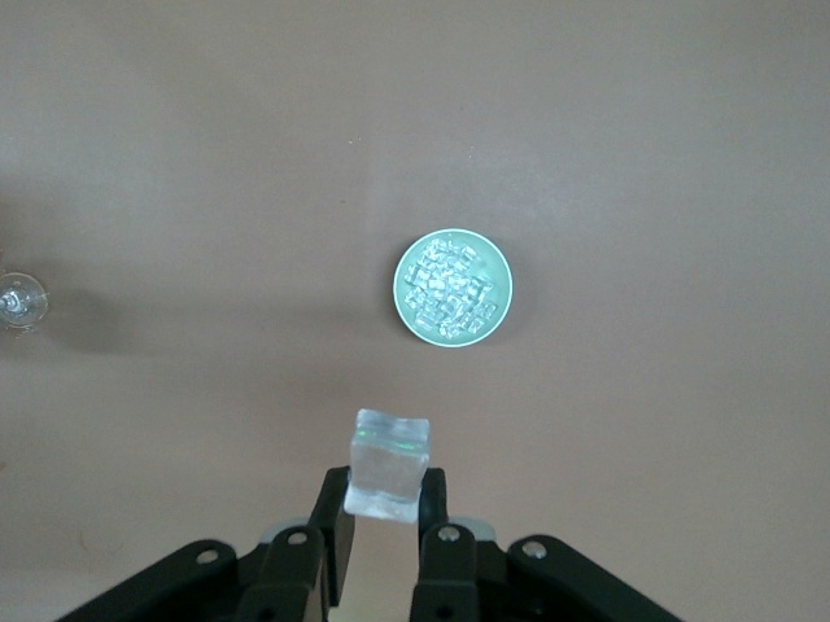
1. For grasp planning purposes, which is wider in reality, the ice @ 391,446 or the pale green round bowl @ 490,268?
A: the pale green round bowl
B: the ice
A
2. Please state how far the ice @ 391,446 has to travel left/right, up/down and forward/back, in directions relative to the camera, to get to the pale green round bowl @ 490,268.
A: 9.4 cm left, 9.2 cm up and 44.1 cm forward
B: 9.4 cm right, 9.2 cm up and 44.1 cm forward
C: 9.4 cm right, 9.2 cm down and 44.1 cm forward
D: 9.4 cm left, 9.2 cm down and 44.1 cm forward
B
